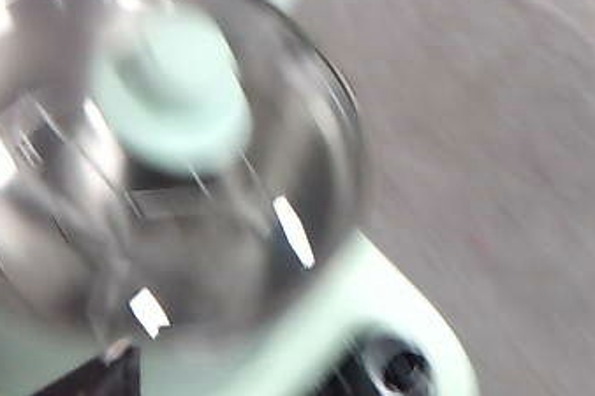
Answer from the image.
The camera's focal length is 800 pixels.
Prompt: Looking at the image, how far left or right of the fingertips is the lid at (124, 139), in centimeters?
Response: 8.7 cm left, more or less.

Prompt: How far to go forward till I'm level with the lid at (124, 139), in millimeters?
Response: Around 133 mm to go.

